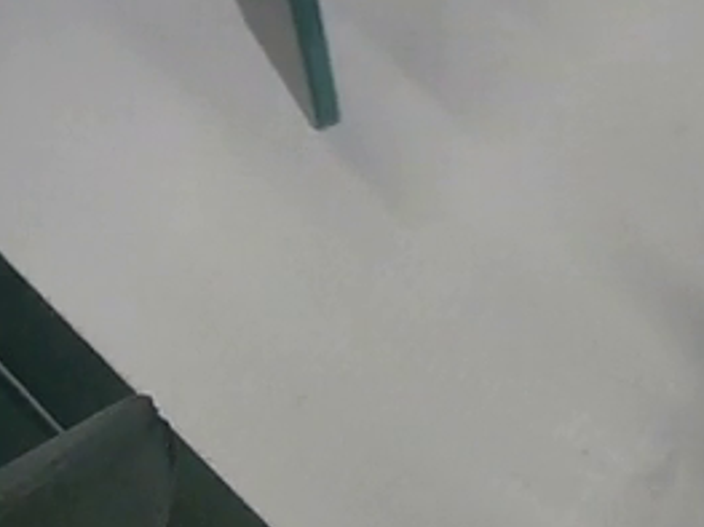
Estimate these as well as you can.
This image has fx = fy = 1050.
what depth is point (600,207) at
(Unit: centimetres)
41.0
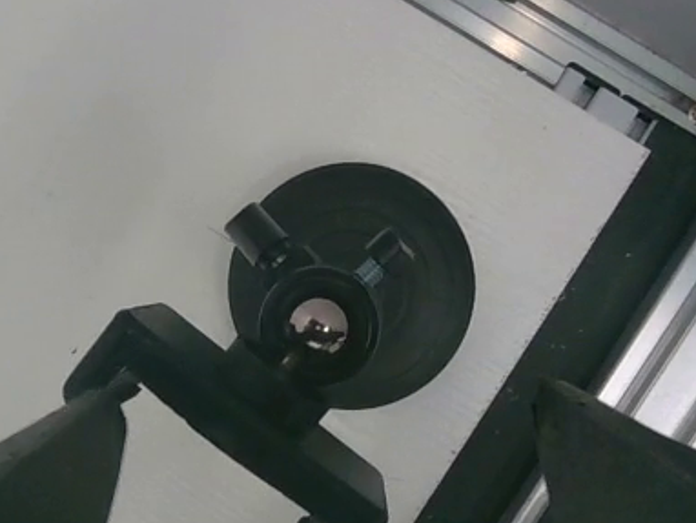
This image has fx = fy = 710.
what depth is point (197,68) at
(Unit: centimetres)
33.7
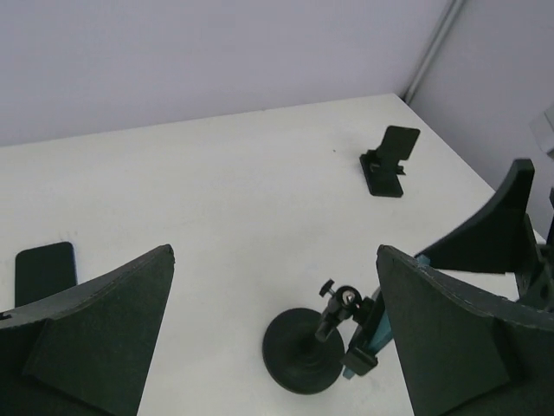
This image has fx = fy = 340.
what depth is point (370,284) at
(Unit: centimetres)
54.6
